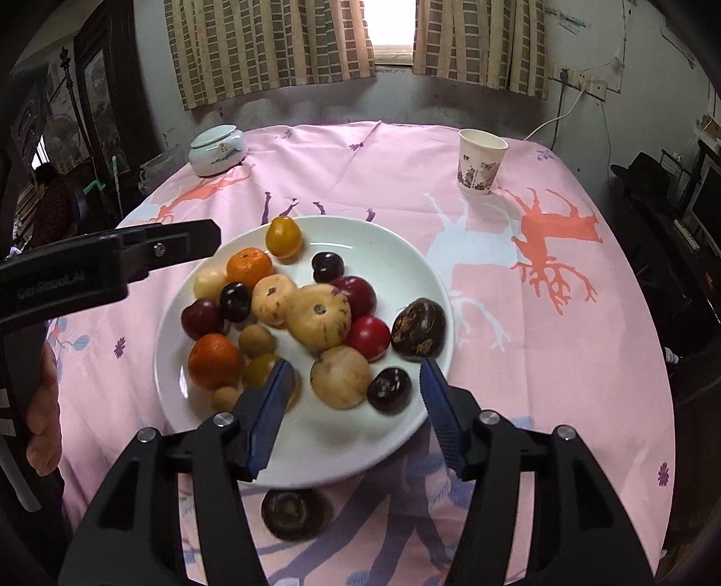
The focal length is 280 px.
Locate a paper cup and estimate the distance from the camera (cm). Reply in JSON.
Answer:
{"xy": [480, 161], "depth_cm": 31.3}

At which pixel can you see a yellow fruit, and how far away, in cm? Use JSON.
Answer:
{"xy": [283, 237], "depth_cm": 26.2}

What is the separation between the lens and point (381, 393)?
0.166 m

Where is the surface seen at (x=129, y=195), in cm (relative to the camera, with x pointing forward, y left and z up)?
(116.8, 136.7, 60.0)

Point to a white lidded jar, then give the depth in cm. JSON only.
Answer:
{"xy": [217, 150], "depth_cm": 45.8}

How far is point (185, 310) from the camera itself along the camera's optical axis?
0.687ft

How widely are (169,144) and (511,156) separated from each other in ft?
5.602

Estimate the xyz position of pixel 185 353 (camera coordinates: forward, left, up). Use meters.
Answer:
(0.218, 0.158, -0.054)

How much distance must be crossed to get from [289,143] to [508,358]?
23.03 inches

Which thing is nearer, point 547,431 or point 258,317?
point 547,431

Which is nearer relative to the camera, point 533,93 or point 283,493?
point 283,493

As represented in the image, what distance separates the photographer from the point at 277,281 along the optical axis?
0.231m

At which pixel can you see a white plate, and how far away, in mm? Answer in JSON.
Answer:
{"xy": [316, 451], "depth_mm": 166}

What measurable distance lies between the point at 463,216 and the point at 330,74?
33.16 inches

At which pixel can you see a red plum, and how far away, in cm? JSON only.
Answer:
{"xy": [373, 338], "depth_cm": 19.5}

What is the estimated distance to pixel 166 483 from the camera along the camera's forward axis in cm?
5.0

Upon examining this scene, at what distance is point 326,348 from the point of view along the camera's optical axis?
181mm

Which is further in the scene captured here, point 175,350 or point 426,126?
point 426,126

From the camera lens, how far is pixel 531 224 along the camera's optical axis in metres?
0.294

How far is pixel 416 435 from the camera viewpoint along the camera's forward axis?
6.91 inches

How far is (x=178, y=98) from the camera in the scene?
0.962 m

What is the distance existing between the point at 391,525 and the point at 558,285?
26.7 centimetres
